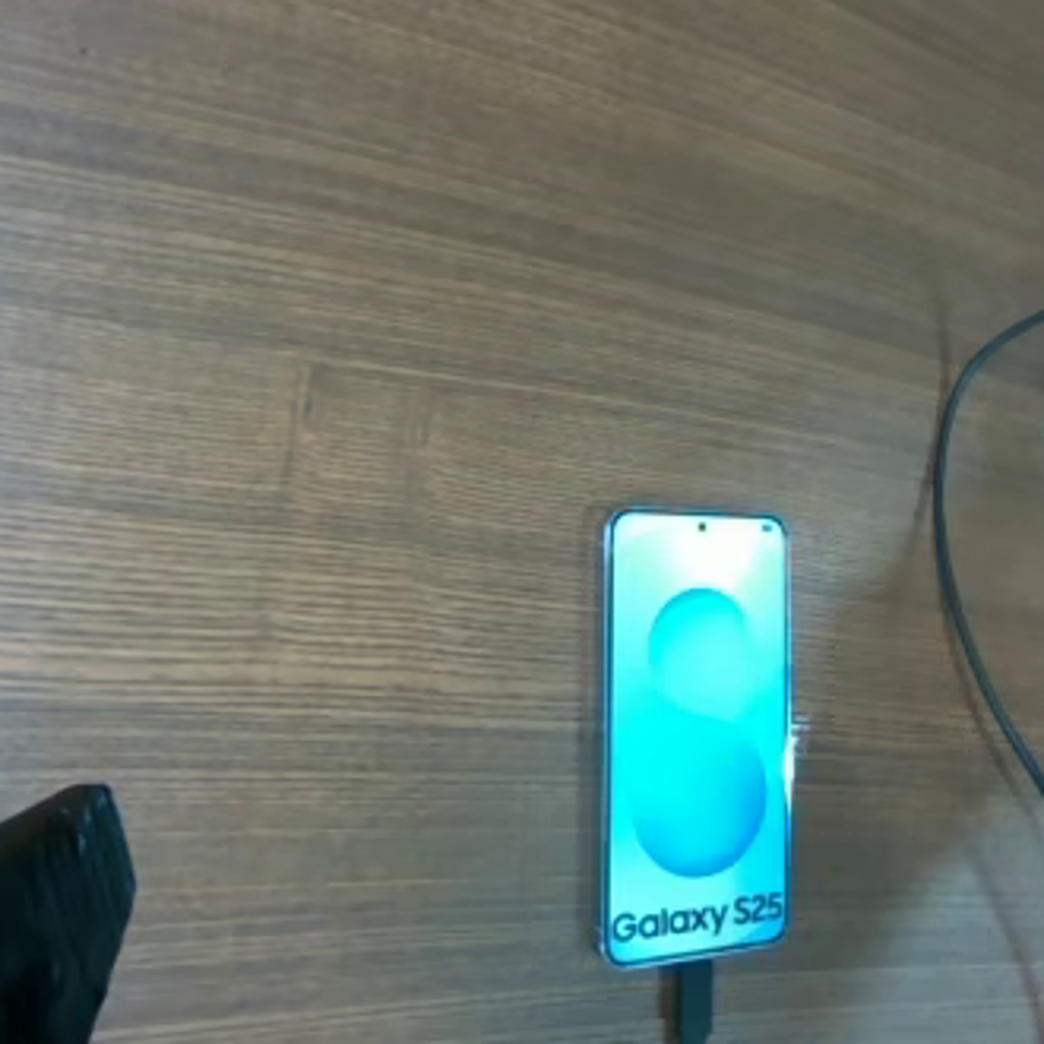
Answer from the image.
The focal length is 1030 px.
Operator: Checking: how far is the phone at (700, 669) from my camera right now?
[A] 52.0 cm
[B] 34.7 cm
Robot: [B]
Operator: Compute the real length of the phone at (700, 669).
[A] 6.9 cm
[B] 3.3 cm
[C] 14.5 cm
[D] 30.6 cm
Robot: [C]
